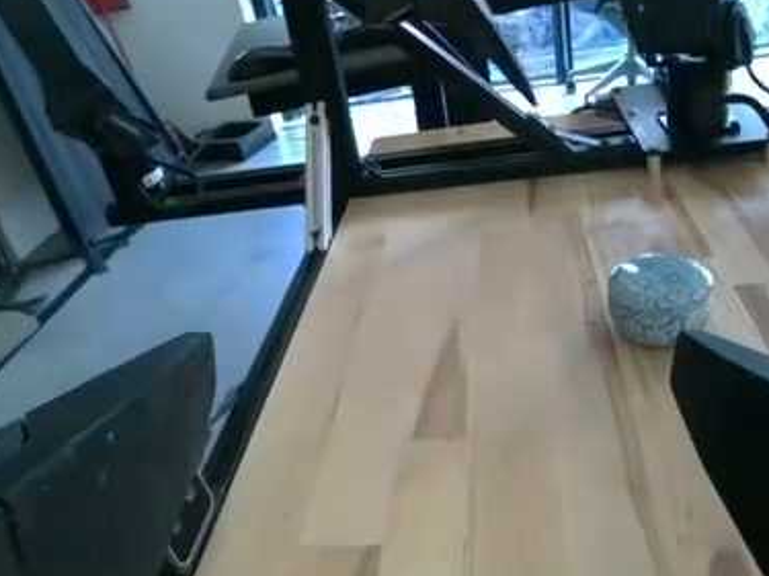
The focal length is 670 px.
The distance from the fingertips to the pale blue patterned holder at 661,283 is 336 millimetres.
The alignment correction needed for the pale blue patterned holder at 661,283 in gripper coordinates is 153 millimetres right and 110 millimetres down.
